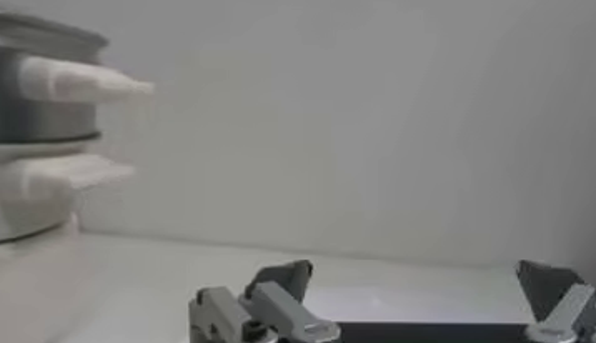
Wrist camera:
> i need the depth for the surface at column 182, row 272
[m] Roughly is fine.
I'd say 0.61 m.
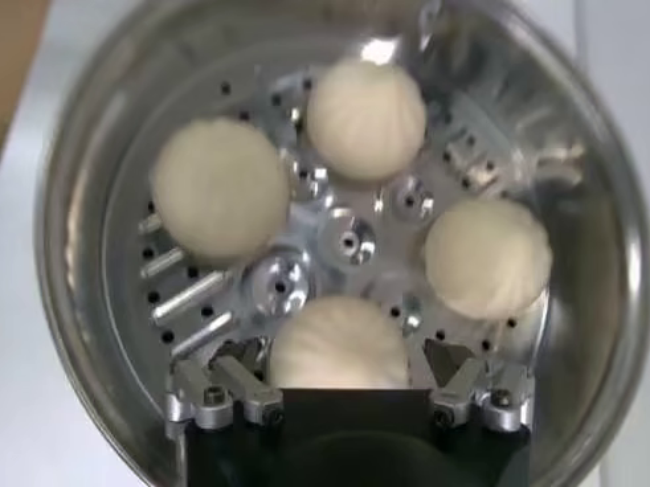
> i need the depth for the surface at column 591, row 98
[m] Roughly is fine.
I'd say 0.24 m.
